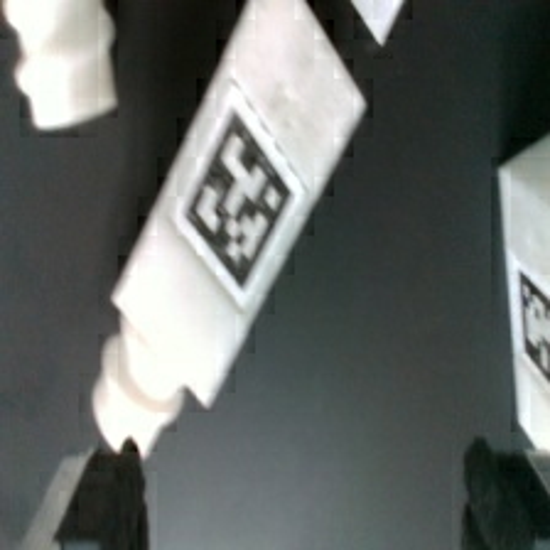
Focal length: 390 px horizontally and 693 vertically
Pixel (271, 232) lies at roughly 101 mm from the camera.
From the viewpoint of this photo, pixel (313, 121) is 96 mm away.
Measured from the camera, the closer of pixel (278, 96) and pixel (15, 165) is pixel (278, 96).
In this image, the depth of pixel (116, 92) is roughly 120 mm.
